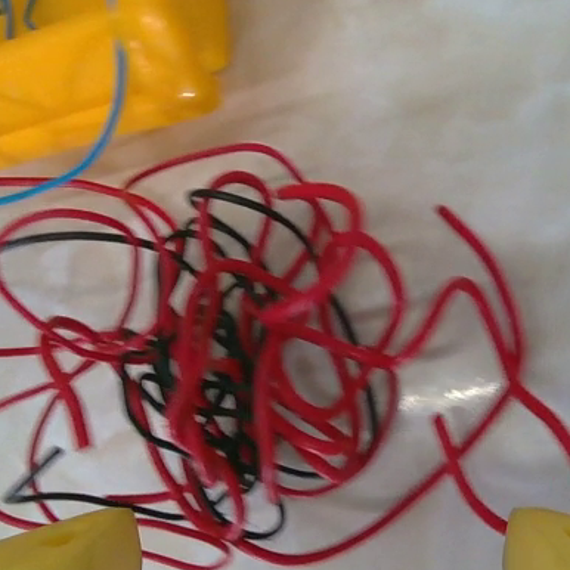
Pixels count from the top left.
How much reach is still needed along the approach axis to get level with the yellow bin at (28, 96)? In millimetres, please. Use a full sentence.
Looking down the gripper's axis, the fingertips are behind the yellow bin at (28, 96) by 85 mm.
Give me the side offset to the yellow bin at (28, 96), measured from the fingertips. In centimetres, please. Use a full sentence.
The horizontal offset in the image from the tool tip to the yellow bin at (28, 96) is 7.3 cm to the left.
